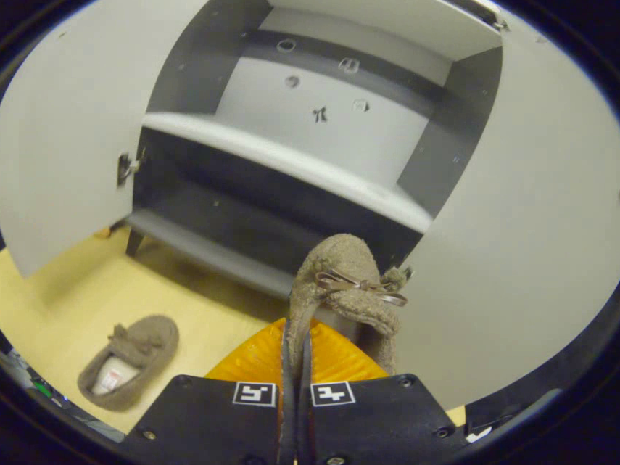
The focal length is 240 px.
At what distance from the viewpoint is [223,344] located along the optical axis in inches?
12.74

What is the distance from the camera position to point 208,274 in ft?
1.439

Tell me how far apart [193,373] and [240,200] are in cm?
43.3

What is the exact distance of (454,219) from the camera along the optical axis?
0.240 metres

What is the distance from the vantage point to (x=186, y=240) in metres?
0.384

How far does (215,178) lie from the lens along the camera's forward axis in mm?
508

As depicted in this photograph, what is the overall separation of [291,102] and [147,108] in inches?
13.08

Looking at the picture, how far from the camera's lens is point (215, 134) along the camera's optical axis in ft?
0.902

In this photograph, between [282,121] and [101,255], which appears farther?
[282,121]

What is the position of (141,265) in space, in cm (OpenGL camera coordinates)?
(-33.5, -7.7, -37.1)

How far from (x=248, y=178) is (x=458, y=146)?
1.440 feet

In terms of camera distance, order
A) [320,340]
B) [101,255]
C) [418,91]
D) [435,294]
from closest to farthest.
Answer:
[320,340]
[435,294]
[101,255]
[418,91]

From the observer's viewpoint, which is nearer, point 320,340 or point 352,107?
point 320,340

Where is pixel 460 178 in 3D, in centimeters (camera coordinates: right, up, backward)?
(20.1, 7.9, -25.2)

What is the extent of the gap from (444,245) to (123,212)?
504 mm

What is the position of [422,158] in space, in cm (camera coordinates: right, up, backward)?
(24.0, 17.4, -42.5)

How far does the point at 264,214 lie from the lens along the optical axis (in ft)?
1.711

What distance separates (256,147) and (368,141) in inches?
12.52

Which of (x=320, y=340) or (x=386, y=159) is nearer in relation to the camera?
(x=320, y=340)

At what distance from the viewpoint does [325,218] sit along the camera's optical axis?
1.731ft

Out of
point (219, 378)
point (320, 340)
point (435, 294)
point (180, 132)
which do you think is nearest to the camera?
point (219, 378)

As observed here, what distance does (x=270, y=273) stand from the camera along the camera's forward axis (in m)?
0.398

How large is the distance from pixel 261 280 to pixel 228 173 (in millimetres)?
299
